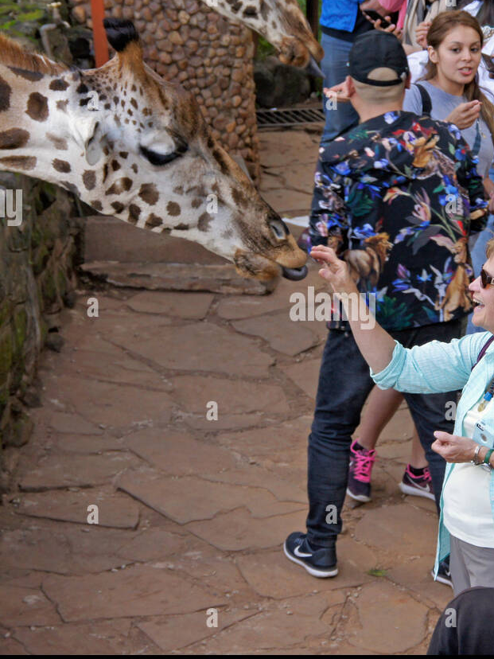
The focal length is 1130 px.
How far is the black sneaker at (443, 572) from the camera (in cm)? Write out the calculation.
Edges: (447, 556), (451, 588)
Physical span across the line of sight ≈ 14.9 cm
Span in the image = sqrt((451 - 447)^2 + (588 - 556)^2) = 32 px
Distance = focal length * physical span / span in the image = 1130 * 14.9 / 32 = 526.2 cm
